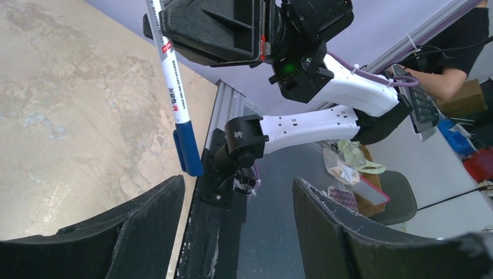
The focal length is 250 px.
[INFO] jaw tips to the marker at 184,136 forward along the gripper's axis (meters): 0.03
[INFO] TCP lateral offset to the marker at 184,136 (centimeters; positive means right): -4
